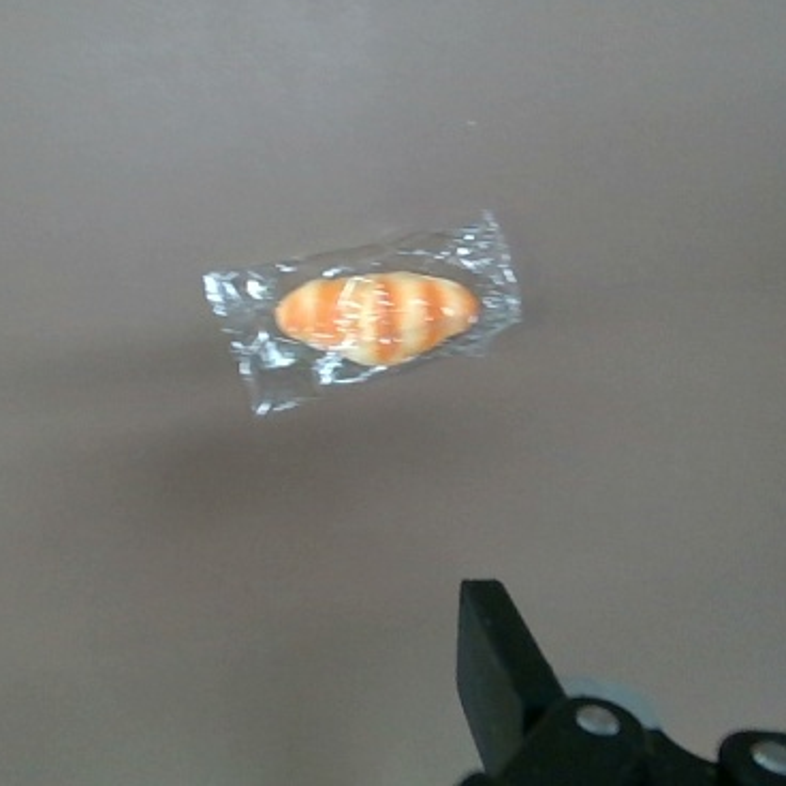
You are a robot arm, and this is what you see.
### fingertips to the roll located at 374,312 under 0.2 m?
no

